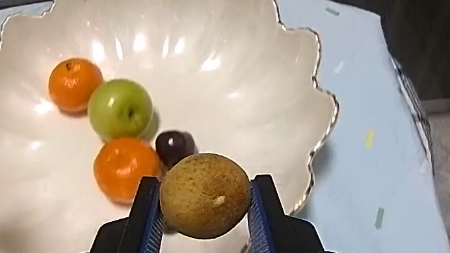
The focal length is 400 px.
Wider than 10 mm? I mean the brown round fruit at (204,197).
Yes.
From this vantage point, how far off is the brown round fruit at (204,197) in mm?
Approx. 105 mm.
